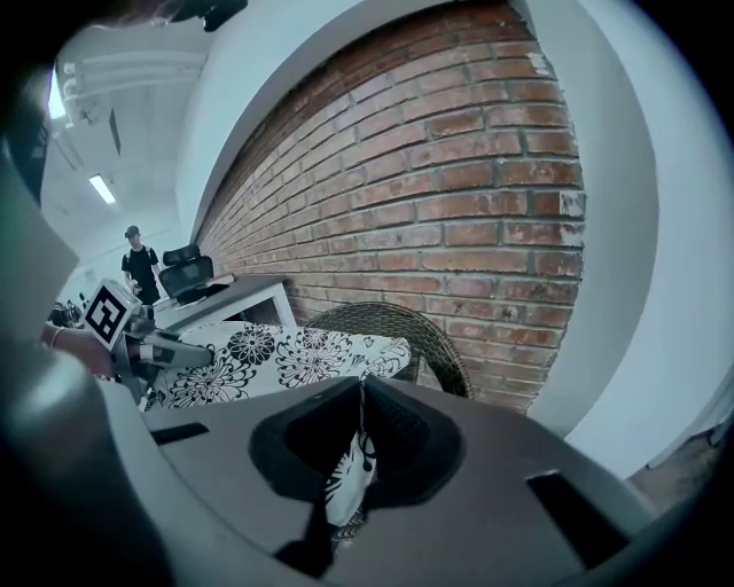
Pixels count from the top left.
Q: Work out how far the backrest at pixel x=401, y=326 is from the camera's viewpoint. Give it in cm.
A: 43.9 cm
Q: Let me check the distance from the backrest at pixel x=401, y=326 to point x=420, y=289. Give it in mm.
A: 108 mm
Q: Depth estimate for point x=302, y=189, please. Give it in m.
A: 0.542 m
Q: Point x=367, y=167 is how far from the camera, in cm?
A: 39.1 cm
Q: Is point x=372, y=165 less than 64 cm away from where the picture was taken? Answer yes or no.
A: yes
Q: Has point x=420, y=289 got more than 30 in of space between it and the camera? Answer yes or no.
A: no
